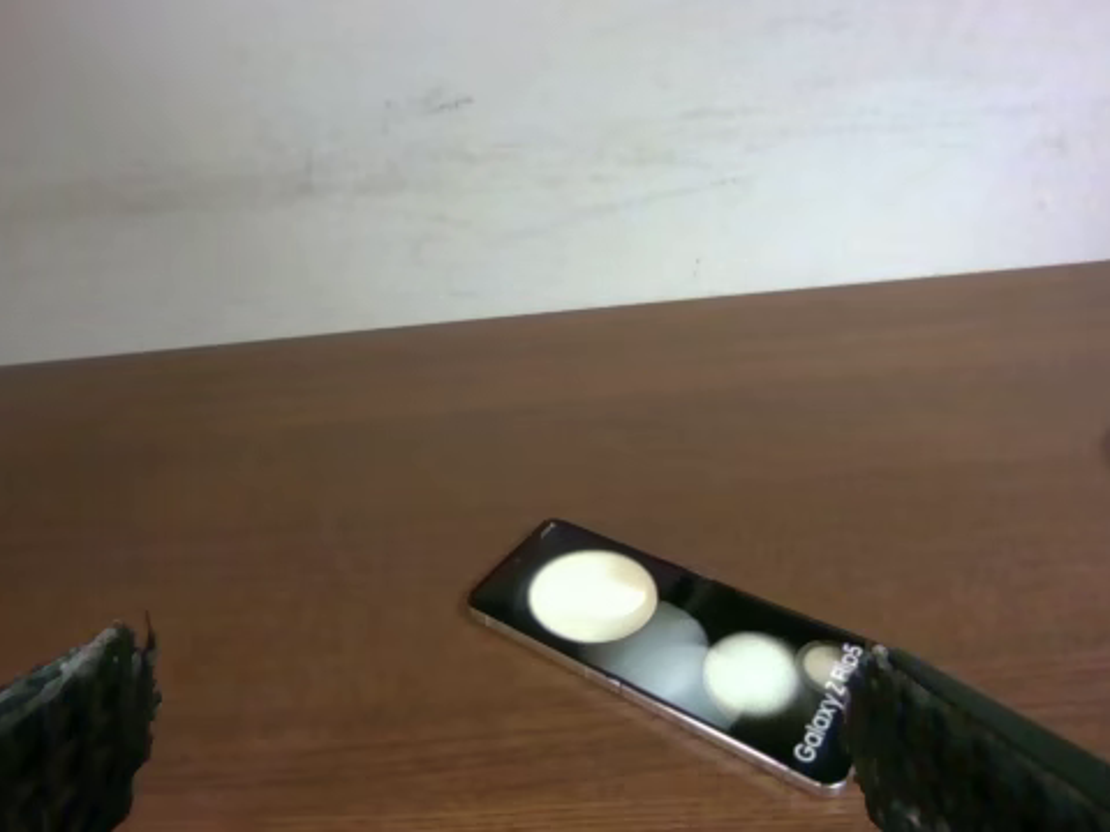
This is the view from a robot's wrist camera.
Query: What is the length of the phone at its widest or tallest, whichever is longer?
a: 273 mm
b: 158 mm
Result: b
